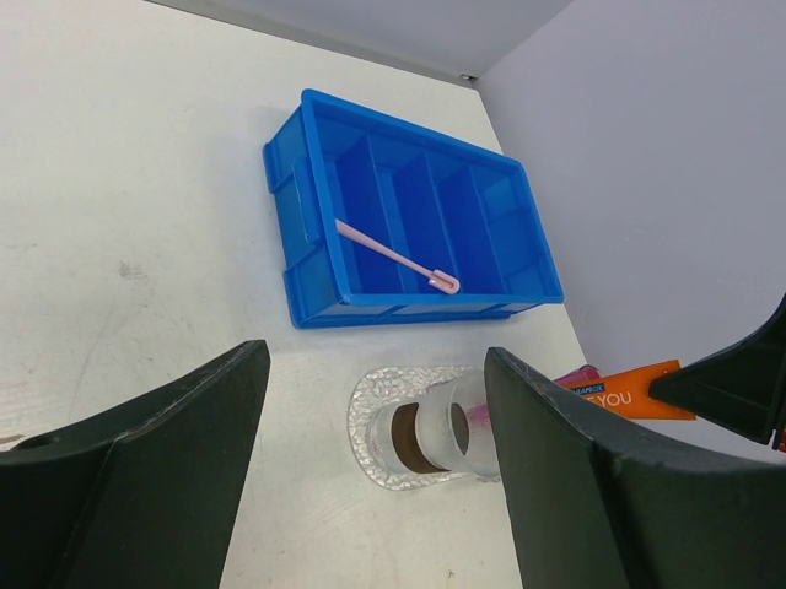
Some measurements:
Along the approach vector, what's the offset from the TCP to the toothbrush?
Answer: 23.7 centimeters
Robot self-check: advance 10 centimeters in gripper direction; still short of the blue bin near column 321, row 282? Reply YES or NO.
Answer: YES
gripper to the blue bin: go left or go right?
Answer: left
